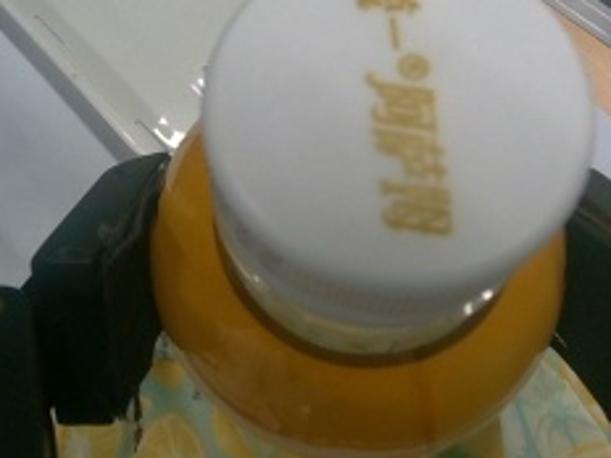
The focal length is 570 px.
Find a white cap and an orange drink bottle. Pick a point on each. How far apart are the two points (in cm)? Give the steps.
White cap: pixel (401, 103), depth ~ 5.0 cm
Orange drink bottle: pixel (377, 175), depth ~ 4.8 cm
Difference in the image plane ~ 0.7 cm
Depth difference = 5.0 - 4.8 = 0.2 cm
Straight-line distance = sqrt(difference in the image plane**2 + depth difference**2) = sqrt(0.7**2 + 0.2**2) = 0.7 cm
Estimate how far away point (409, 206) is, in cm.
4.7
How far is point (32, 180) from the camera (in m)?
0.346
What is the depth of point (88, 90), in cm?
36.1
